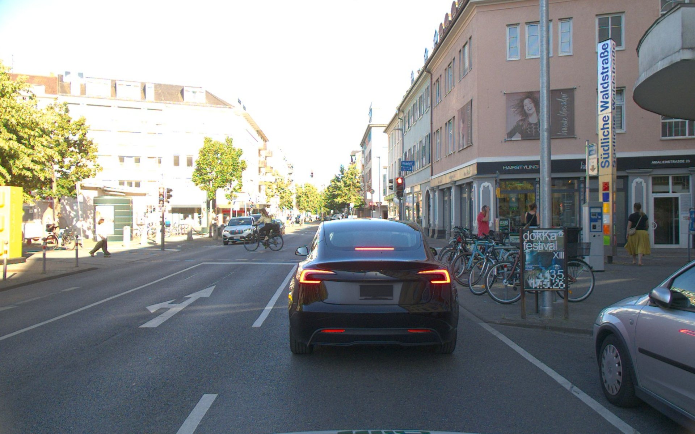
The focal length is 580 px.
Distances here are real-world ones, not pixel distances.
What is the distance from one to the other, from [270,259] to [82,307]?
33.8ft

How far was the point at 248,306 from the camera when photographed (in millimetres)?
9865

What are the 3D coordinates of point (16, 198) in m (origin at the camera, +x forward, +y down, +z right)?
(19.43, -0.46, -11.18)

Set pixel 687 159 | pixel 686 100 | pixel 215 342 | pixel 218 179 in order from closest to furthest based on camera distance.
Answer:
pixel 215 342 < pixel 686 100 < pixel 687 159 < pixel 218 179

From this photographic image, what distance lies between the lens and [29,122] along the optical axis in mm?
20693

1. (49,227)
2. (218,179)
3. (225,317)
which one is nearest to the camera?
(225,317)

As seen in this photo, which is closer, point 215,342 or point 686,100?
point 215,342

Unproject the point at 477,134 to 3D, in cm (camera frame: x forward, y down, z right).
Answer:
(2755, -353, 587)

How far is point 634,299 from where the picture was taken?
482 centimetres

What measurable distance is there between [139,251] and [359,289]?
25278 mm

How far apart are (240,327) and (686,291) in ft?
18.6

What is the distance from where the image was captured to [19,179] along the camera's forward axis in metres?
21.0

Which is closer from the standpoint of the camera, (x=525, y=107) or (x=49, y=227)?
(x=525, y=107)

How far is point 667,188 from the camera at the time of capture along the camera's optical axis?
25.3 metres

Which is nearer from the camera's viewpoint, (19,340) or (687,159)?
(19,340)

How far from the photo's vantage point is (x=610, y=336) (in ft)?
16.6

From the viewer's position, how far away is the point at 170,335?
7.47 m

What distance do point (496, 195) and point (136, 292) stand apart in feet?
62.4

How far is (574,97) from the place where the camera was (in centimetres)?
2610

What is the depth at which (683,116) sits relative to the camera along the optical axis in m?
14.2

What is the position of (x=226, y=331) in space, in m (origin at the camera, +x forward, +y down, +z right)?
(7.76, 1.50, -1.68)

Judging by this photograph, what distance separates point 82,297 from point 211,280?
9.78 feet

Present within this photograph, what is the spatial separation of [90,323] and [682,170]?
24.3 m
